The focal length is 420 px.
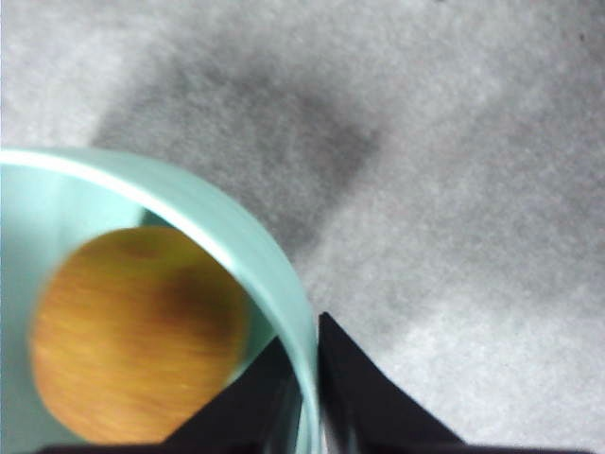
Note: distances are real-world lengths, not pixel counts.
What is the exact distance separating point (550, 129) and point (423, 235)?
44 mm

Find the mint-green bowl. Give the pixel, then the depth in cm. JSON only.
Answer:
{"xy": [237, 228], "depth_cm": 9.7}

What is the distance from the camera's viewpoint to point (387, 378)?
85mm

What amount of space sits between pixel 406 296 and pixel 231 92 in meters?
0.083

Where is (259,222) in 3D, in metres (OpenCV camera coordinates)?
(-0.015, -0.001, 0.130)

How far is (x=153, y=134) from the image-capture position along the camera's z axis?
5.24 inches

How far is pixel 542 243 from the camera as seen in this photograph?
0.123 meters

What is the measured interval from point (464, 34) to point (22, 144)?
0.465 ft

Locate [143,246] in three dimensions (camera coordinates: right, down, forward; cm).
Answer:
(-4.1, 0.5, 10.6)

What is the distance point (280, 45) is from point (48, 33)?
7.1 cm

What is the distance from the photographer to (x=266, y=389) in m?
0.081

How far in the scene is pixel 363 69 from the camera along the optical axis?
115 mm

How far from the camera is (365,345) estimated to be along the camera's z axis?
0.148m

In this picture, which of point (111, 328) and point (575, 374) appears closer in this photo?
point (111, 328)

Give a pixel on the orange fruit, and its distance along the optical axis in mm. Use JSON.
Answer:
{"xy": [137, 331], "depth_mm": 94}

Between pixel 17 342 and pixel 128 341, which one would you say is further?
pixel 17 342

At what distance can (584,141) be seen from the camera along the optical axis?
11.0 centimetres

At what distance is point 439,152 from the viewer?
119 millimetres
